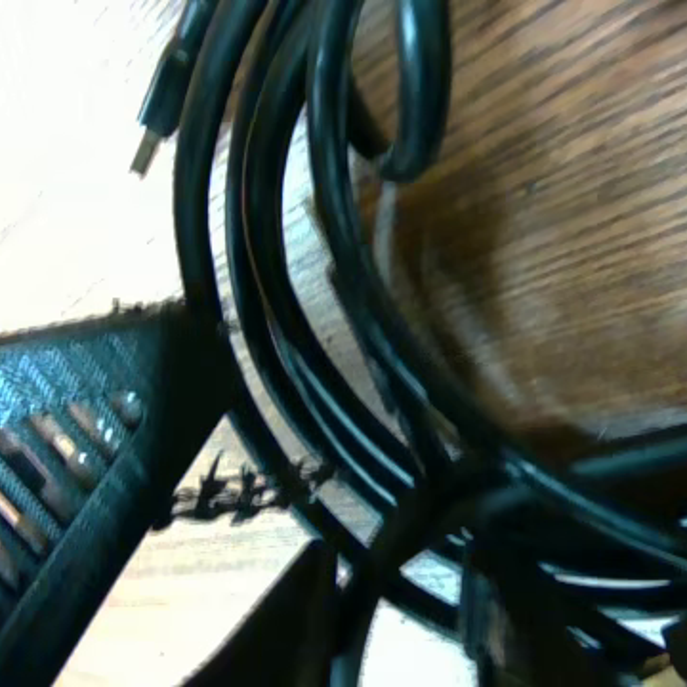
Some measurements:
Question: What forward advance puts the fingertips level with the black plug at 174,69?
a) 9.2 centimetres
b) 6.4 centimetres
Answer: b

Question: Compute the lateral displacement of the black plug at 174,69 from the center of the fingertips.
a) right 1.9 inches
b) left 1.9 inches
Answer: b

